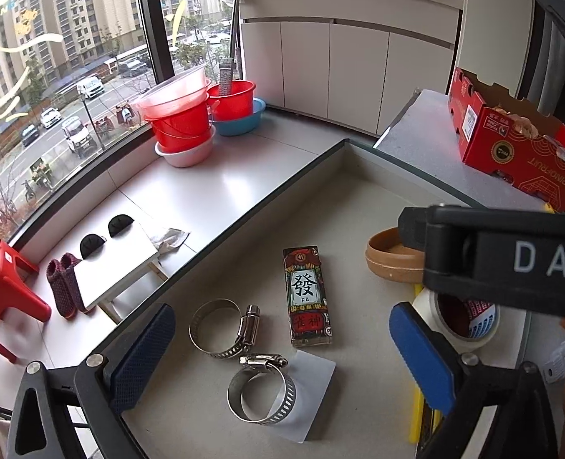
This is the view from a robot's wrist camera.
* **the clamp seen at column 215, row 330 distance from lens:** 15 centimetres.
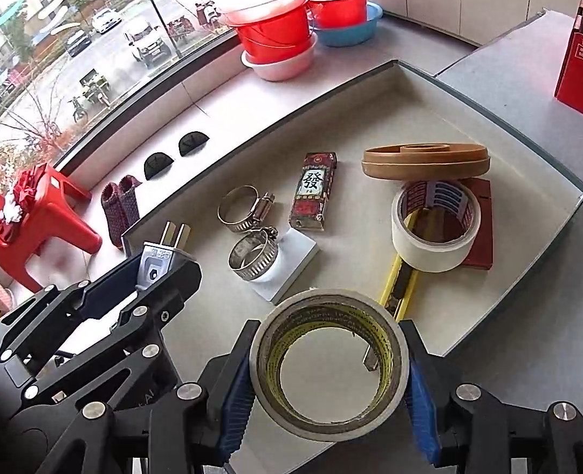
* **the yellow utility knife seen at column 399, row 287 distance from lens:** 19 centimetres.
